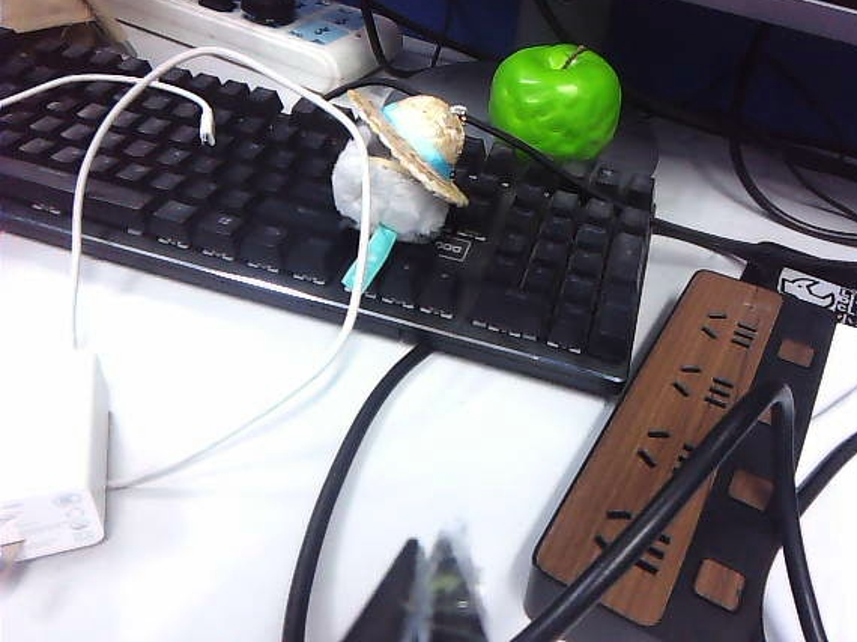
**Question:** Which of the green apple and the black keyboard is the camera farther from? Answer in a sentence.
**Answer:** Of the two, the green apple and the black keyboard, the farther is the green apple.

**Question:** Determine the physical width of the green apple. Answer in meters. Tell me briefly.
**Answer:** For the green apple, the width is 0.078 m.

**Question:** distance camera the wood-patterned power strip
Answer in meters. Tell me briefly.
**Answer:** The wood-patterned power strip sits 0.317 m from the camera.

